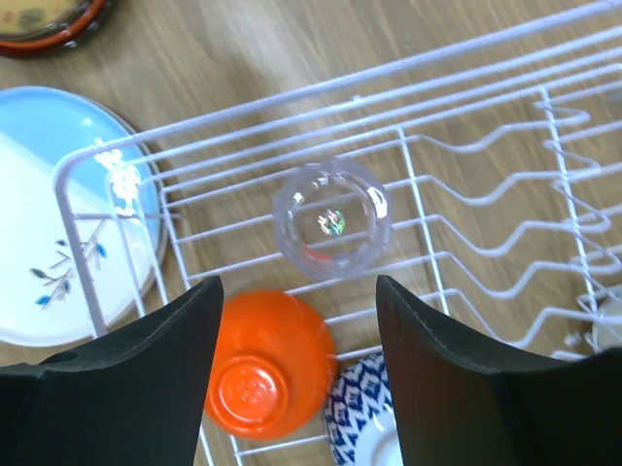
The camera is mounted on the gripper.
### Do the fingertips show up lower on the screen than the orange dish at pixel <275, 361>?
No.

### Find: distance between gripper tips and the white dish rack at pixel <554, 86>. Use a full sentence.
Distance from the claw tips to the white dish rack is estimated at 0.288 meters.

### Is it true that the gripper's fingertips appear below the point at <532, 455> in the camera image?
No.

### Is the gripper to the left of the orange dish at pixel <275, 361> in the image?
no

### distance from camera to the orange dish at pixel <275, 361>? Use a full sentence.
The orange dish at pixel <275, 361> sits 0.245 meters from the camera.

